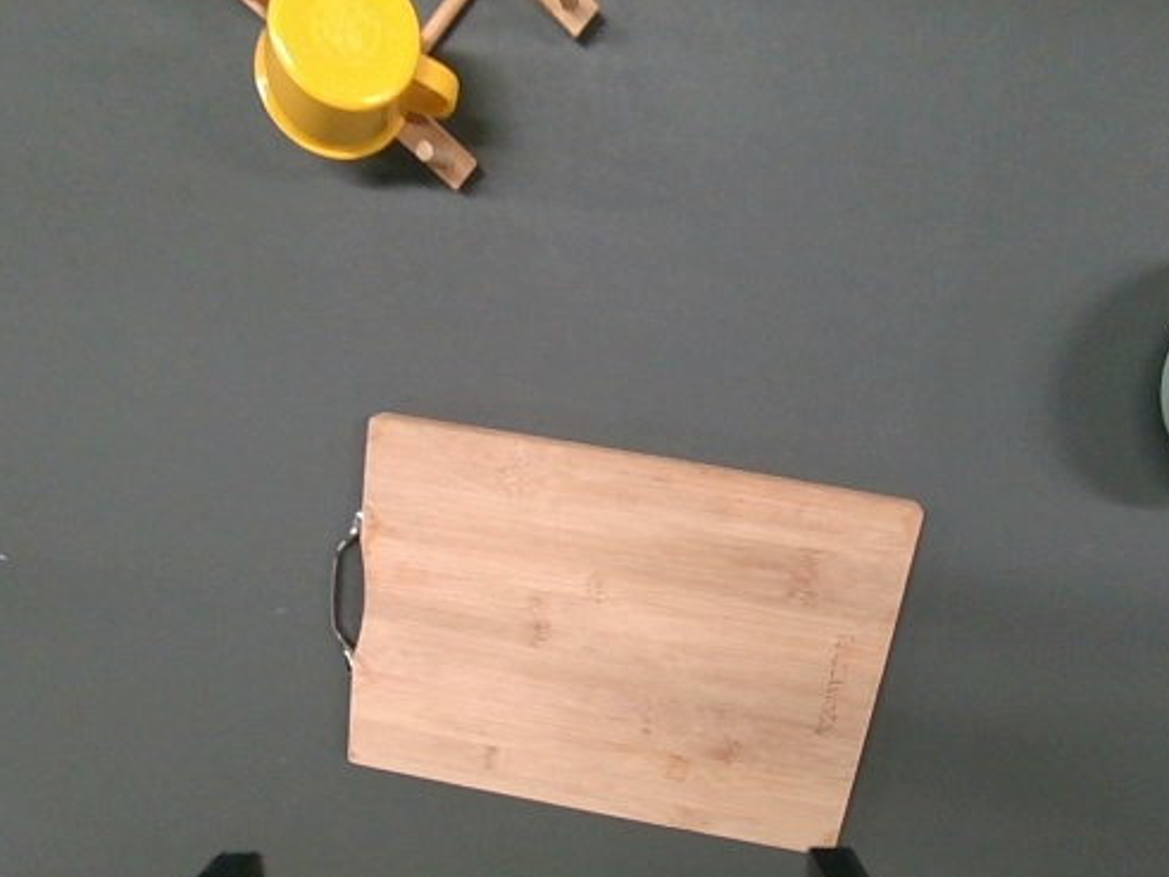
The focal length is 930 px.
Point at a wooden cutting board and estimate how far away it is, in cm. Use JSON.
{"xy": [608, 632], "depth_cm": 57.4}
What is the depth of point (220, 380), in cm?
57.0
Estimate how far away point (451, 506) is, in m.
0.56
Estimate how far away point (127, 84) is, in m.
0.53
